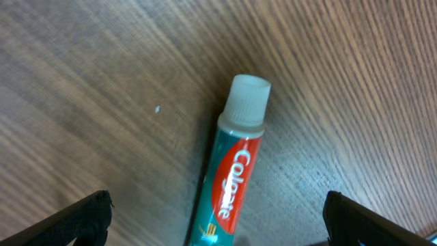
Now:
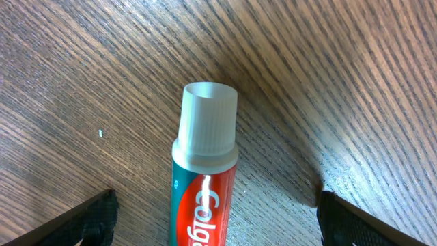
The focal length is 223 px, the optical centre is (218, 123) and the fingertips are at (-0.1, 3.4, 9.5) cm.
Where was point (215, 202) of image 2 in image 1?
[247, 161]
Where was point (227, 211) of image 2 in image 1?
[251, 170]
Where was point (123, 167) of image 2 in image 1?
[170, 136]
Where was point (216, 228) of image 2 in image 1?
[243, 182]
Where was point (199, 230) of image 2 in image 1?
[232, 182]
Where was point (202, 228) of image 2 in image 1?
[234, 181]
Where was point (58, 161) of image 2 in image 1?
[118, 130]
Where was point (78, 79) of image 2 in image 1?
[149, 66]
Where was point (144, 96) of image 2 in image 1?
[196, 82]
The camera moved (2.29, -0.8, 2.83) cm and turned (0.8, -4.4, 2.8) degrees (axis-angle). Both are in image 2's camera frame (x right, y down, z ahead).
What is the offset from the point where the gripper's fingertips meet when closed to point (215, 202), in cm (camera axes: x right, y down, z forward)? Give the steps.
In image 1: (247, 161)
Lens distortion: small
Corrected for the turn = (247, 161) rotated by (-0.8, 4.4, -2.8) degrees = (267, 163)
Parallax in x = 267 - 215 = 52 px
Pixels from centre = 267 - 218 = 49 px
Depth = (focal length * move right - pixels from centre * move ahead) / parallax = (223 * 2.29 - 49 * 2.83) / 52 = (510.67 - 138.67) / 52 = 372 / 52 = 7.2 cm
Right of the camera = (x - centre x) * depth / focal length = (215 - 218) * 7.2 / 223 = -0.1 cm
Down from the camera = (y - centre y) * depth / focal length = (202 - 123) * 7.2 / 223 = 2.6 cm
Offset = (right, down, depth) - fingertips = (-0.1, 2.6, 7.2) - (-0.1, 3.4, 9.5) = (0.0, -0.8, -2.3) cm
Would the fingertips close on that exact spot? maybe
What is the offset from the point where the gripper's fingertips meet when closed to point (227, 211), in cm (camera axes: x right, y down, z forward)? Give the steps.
In image 1: (251, 170)
Lens distortion: small
Corrected for the turn = (251, 170) rotated by (-0.8, 4.4, -2.8) degrees = (271, 172)
Parallax in x = 271 - 227 = 44 px
Pixels from centre = 271 - 218 = 53 px
Depth = (focal length * move right - pixels from centre * move ahead) / parallax = (223 * 2.29 - 53 * 2.83) / 44 = (510.67 - 149.99) / 44 = 360.68 / 44 = 8.2 cm
Right of the camera = (x - centre x) * depth / focal length = (227 - 218) * 8.2 / 223 = 0.3 cm
Down from the camera = (y - centre y) * depth / focal length = (211 - 123) * 8.2 / 223 = 3.2 cm
Offset = (right, down, depth) - fingertips = (0.3, 3.2, 8.2) - (-0.1, 3.4, 9.5) = (0.4, -0.2, -1.3) cm
Would the fingertips close on that exact spot? yes
